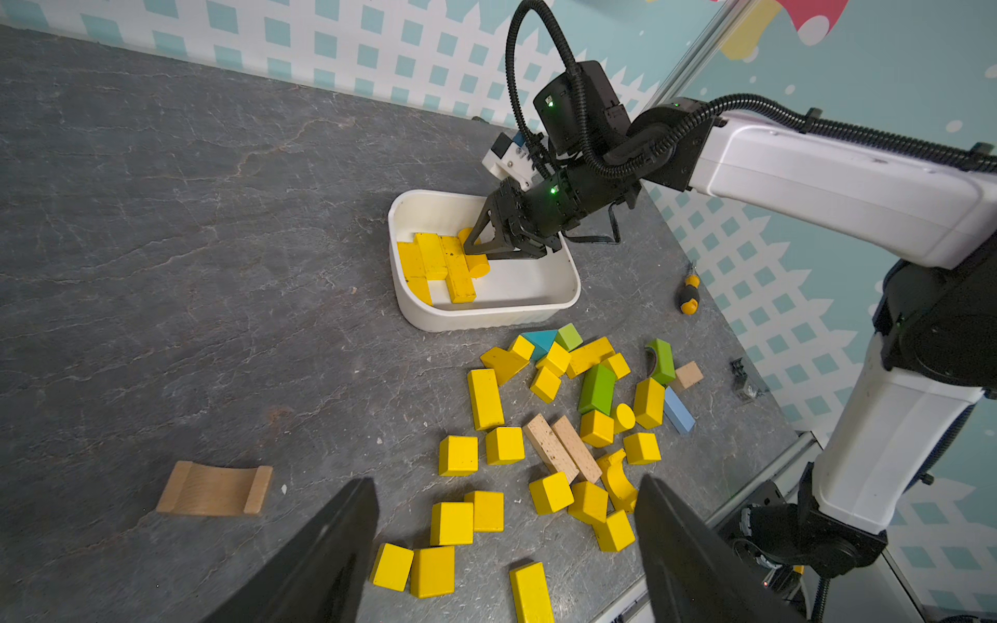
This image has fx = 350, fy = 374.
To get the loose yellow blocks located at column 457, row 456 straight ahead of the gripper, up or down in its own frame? The gripper should go down.
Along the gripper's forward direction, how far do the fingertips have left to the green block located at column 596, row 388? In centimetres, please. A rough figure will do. Something like 29 centimetres.
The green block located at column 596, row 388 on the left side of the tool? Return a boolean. false
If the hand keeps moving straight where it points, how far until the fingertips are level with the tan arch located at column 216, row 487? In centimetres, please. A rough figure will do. I'd say 11 centimetres.
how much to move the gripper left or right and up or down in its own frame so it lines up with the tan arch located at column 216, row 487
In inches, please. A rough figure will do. Move the gripper 8 inches left and 6 inches down.
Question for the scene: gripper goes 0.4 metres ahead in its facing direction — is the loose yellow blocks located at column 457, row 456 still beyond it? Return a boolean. false
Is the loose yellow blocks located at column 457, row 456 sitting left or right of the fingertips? The loose yellow blocks located at column 457, row 456? left.
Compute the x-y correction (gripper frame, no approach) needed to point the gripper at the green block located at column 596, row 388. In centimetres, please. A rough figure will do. It's 12 centimetres right and 20 centimetres down.
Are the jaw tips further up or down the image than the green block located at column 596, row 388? In the image, the jaw tips appear further down.
